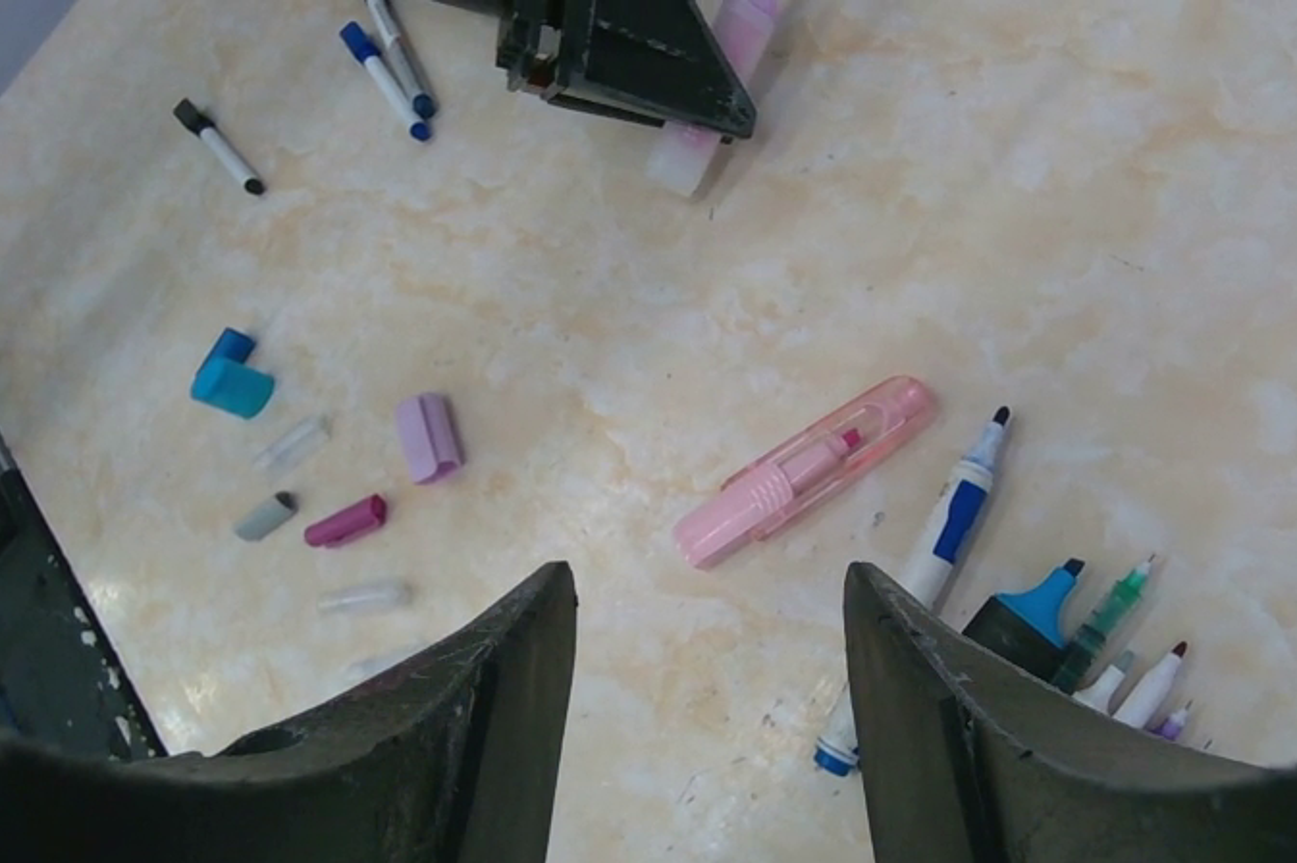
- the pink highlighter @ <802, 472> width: 1.0 in
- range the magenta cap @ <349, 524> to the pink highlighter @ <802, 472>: 8.5 in
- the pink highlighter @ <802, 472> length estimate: 4.3 in
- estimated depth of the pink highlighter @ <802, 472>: 12.2 in
